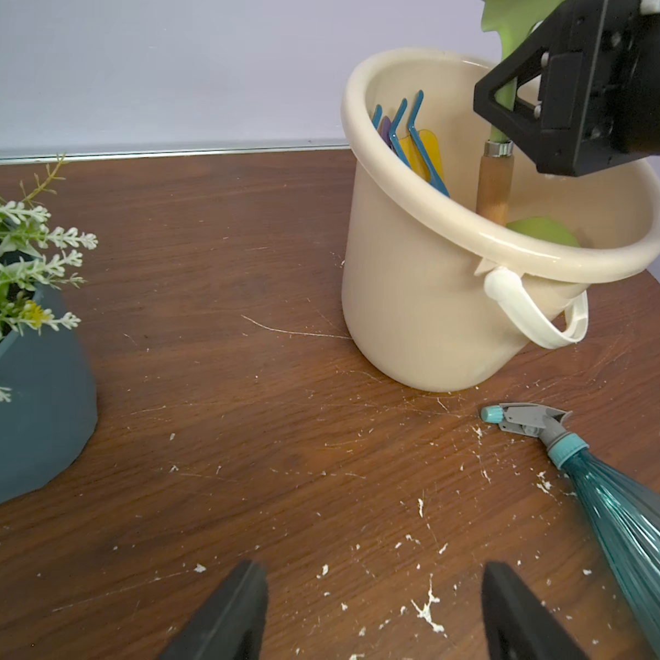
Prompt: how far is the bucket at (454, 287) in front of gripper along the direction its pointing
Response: approx. 14.9 centimetres

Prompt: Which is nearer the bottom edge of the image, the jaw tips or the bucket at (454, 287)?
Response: the jaw tips

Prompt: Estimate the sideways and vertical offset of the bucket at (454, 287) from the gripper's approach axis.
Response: right: 5.1 centimetres and up: 2.2 centimetres

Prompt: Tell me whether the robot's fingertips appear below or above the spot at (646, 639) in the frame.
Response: above

